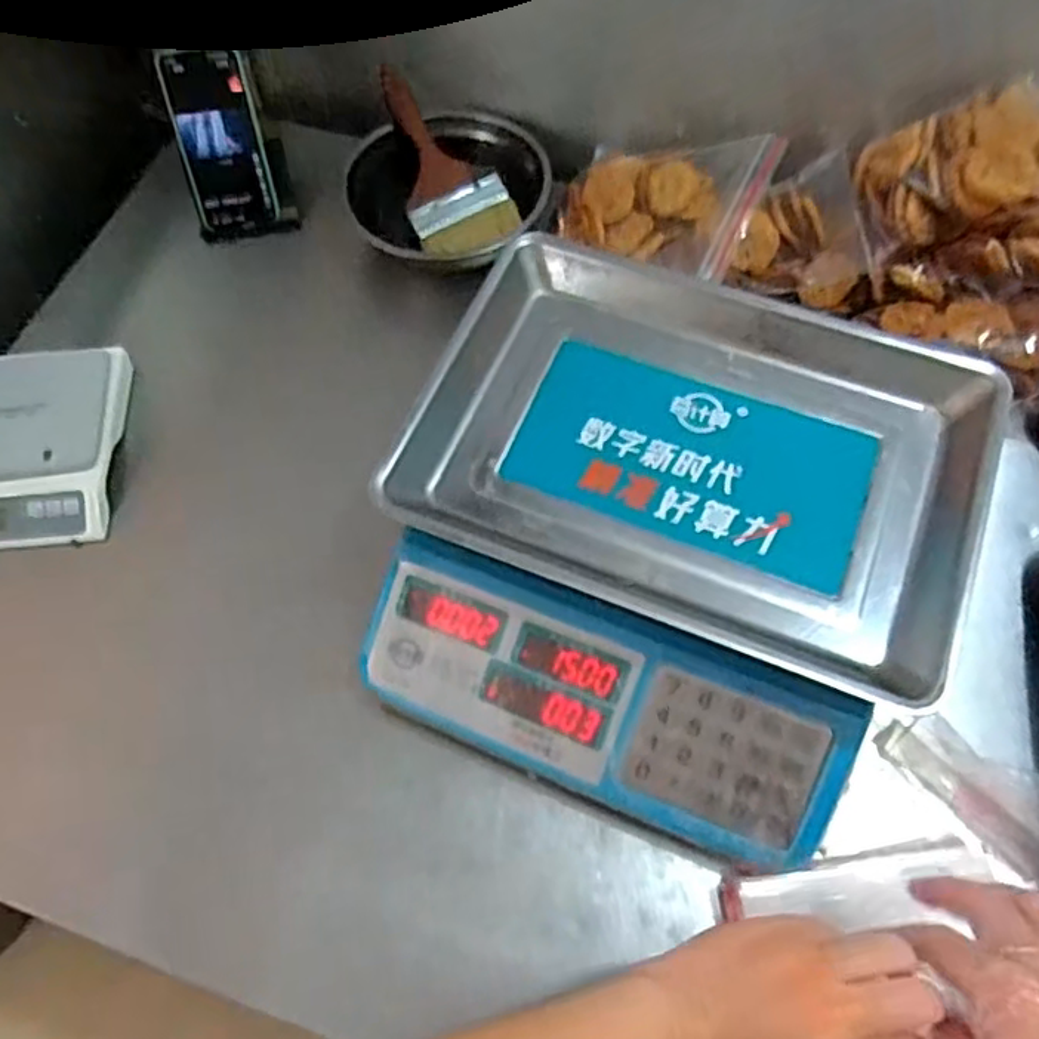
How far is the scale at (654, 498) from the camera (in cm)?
60.6
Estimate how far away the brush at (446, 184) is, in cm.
85.6
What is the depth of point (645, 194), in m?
0.737
